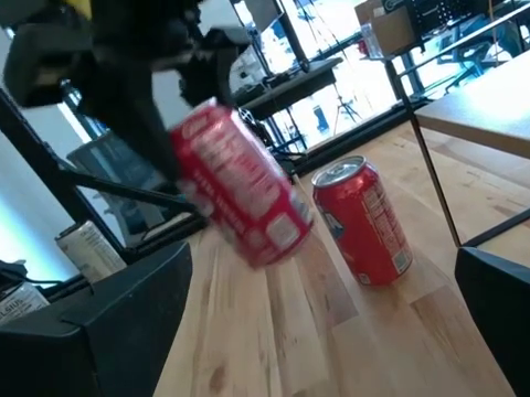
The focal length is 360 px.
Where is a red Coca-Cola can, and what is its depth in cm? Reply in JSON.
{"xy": [351, 200], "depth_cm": 31.9}
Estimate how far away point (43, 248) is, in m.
2.960
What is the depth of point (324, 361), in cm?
31.3
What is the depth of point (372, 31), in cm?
239.1
